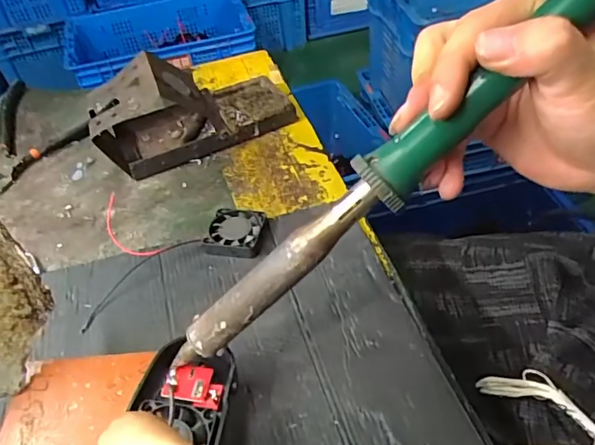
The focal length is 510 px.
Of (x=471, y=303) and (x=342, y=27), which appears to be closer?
(x=471, y=303)

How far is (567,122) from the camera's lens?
0.728ft

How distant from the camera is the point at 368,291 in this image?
34.0 centimetres

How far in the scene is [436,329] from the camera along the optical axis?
1.303 ft

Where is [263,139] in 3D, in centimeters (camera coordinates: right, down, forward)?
(-3.2, -7.7, 47.2)

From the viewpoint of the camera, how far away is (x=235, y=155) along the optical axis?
461 millimetres

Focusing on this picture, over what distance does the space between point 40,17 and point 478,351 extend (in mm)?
1824

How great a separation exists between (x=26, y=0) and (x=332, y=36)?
111.6 centimetres

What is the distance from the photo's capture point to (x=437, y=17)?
1.226 meters

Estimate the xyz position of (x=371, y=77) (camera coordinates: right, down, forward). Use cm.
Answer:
(19.4, -37.9, 132.9)

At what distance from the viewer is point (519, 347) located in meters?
0.381

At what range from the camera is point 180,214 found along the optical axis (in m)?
0.413

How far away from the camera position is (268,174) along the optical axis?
43.8 centimetres

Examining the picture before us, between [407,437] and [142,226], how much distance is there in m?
0.254

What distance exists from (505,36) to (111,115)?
30.8 cm

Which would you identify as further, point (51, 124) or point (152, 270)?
point (51, 124)

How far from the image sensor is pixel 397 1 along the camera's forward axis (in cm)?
96.6

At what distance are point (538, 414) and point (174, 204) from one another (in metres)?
0.312

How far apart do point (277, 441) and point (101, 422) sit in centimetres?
9.3

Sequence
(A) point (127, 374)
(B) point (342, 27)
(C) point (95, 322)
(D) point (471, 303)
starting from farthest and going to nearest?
(B) point (342, 27), (D) point (471, 303), (C) point (95, 322), (A) point (127, 374)

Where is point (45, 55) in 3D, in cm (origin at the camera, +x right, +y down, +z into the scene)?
(-88.4, -58.5, 178.9)

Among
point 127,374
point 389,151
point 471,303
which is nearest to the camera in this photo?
point 389,151

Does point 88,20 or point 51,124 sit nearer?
point 51,124
